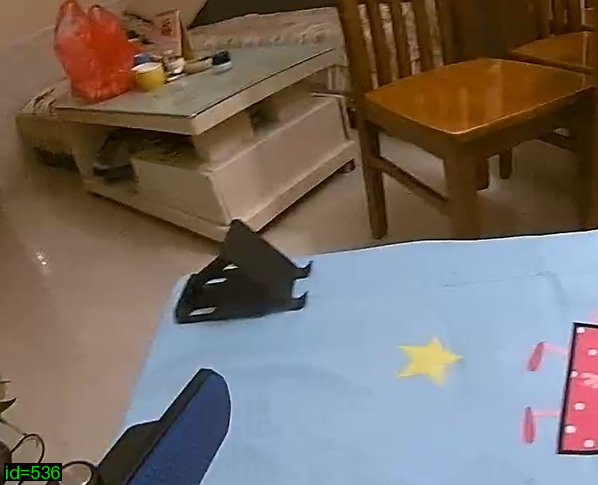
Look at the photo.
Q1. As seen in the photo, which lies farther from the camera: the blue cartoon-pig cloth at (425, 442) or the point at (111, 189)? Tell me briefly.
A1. My answer is the point at (111, 189).

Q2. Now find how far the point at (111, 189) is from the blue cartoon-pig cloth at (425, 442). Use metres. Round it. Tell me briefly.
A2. Approximately 1.9 m.

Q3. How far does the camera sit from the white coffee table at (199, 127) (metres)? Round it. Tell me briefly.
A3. Close to 1.3 m.

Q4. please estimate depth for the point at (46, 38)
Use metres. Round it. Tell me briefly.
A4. That's 2.9 m.

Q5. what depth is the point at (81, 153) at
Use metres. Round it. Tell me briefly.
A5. I'd estimate 2.1 m.

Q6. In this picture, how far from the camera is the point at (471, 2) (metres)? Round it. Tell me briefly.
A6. About 1.1 m from the camera.

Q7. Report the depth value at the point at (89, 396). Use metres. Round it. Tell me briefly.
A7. I'd estimate 1.2 m.

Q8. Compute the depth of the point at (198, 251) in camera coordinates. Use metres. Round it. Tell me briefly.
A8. Estimated at 1.6 m.

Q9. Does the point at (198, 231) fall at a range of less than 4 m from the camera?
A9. yep

